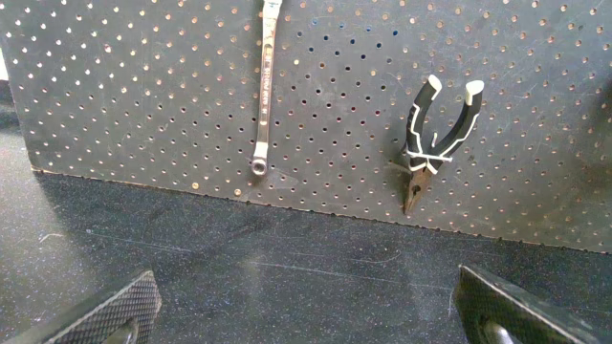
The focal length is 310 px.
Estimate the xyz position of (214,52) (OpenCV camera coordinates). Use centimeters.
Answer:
(-8.5, -12.1, 31.0)

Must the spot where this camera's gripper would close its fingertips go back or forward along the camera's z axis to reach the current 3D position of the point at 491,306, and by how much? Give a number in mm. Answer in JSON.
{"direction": "back", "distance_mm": 22}

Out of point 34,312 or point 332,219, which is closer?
point 34,312

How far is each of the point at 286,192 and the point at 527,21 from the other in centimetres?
29.0

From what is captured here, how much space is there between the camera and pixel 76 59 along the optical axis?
1.056ft

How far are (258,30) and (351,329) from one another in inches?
11.08

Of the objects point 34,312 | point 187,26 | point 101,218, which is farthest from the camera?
point 101,218

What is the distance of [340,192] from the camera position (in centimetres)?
36.5

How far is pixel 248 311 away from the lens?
0.830 ft

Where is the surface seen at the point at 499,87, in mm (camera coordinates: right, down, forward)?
(199, -85, 304)

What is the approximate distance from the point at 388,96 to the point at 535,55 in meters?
0.139

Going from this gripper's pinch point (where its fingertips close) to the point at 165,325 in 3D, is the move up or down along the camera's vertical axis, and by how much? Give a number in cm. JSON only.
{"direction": "down", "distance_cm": 8.1}

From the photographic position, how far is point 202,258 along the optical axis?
0.966ft

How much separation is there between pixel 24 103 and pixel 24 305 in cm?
23.3

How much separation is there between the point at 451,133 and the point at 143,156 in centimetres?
33.6

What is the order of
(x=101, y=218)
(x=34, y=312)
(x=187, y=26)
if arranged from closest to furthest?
(x=34, y=312) → (x=187, y=26) → (x=101, y=218)

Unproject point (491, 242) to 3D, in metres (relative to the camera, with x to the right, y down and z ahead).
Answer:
(0.228, 0.082, 0.366)

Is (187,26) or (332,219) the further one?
(332,219)

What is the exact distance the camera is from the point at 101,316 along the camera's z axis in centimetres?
7.5

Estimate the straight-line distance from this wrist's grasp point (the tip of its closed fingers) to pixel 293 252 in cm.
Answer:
22.3

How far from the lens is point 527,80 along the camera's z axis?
11.81 inches

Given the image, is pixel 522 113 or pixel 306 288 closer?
pixel 306 288

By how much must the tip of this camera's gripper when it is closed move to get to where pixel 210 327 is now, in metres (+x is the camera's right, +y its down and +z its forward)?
(-0.068, 0.083, 0.141)

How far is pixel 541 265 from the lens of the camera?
0.343 meters

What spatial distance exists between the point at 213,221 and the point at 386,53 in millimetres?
250

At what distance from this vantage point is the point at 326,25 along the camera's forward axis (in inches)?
11.55

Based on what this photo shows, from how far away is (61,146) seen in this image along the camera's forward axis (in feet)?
1.200
